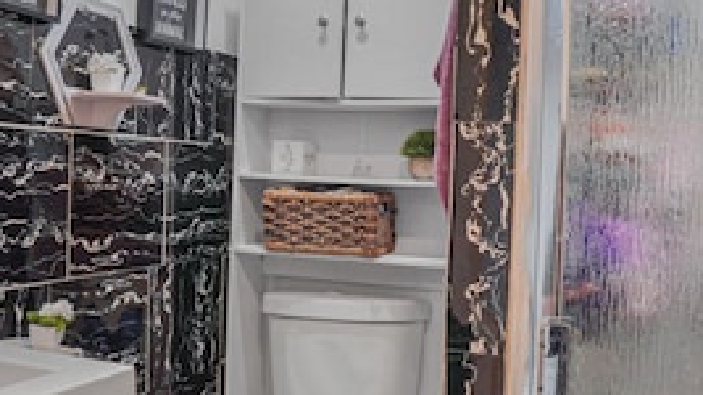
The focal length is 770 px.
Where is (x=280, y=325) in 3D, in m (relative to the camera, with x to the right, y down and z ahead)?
(-0.20, 0.37, 2.26)

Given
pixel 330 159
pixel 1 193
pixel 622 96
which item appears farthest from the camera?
pixel 330 159

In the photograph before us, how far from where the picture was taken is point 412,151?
2.22 meters

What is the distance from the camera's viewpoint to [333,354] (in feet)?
7.18

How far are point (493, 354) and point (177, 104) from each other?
1294 mm

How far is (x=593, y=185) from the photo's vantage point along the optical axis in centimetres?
108

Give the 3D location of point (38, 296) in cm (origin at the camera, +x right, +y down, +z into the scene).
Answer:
(-68, 21, 170)

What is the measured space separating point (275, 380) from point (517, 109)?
4.60 feet

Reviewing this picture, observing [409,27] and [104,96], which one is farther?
[409,27]

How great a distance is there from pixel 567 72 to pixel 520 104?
0.27ft

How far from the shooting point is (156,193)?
207 centimetres

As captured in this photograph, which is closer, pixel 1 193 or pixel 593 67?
pixel 593 67

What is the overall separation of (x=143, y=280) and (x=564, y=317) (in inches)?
49.3

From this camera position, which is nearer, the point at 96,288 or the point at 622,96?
the point at 622,96

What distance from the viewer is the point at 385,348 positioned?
2.16m

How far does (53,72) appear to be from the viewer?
1719 millimetres

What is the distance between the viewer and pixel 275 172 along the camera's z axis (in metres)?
2.37

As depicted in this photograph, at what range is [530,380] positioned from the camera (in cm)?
112

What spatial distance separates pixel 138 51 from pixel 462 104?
43.3 inches

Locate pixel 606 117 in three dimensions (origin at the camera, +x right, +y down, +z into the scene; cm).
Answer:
(36, -11, 107)

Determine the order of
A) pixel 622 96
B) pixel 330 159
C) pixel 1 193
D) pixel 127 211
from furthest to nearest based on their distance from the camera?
pixel 330 159, pixel 127 211, pixel 1 193, pixel 622 96

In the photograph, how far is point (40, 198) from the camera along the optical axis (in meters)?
1.70

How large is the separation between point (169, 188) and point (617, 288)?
137cm
